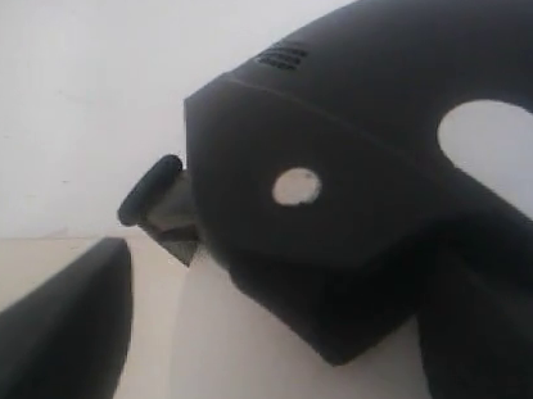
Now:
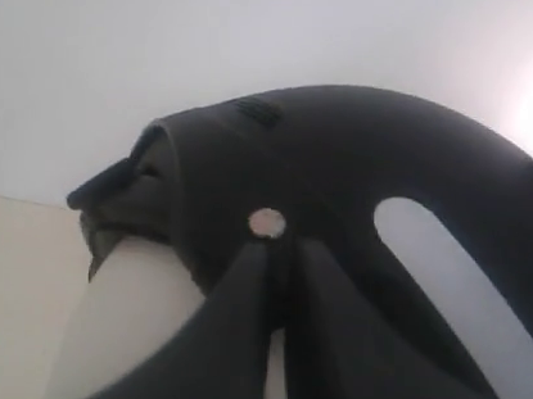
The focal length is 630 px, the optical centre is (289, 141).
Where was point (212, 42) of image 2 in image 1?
[329, 6]
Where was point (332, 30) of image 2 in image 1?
out of view
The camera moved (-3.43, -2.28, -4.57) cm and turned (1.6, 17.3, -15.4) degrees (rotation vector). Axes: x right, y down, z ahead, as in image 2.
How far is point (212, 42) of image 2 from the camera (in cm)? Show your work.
In image 1: (329, 6)
Lens distortion: small
With the camera's turn undone = (329, 6) rotated by (-1.6, -17.3, 15.4) degrees = (172, 12)
Disparity in x = 172 − 212 = -40 px
Pixels from centre = 172 − 289 = -117 px
Depth = (focal length × move right − pixels from centre × move ahead) ÷ disparity = (630 × (-3.43) − (-117) × (-4.57)) ÷ (-40) = (-2160.9 − 534.69) ÷ (-40) = -2695.59 ÷ (-40) = 67.4 cm
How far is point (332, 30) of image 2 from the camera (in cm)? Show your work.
In image 1: out of view, so can't triangulate
Depth ≈ 74.2 cm
